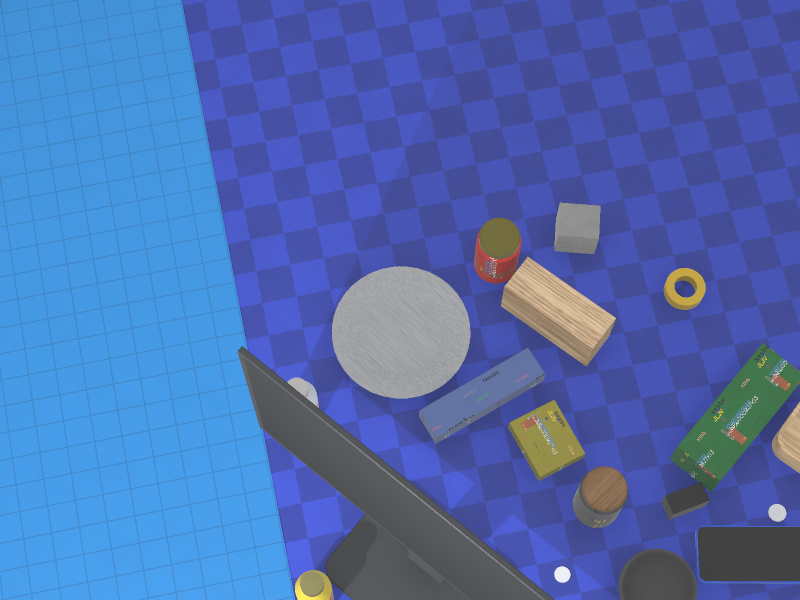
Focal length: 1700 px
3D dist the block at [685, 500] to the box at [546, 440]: 20 cm
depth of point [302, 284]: 241 cm
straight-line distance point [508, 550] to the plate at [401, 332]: 34 cm
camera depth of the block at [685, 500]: 227 cm
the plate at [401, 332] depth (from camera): 238 cm
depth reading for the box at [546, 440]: 231 cm
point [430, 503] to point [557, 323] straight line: 54 cm
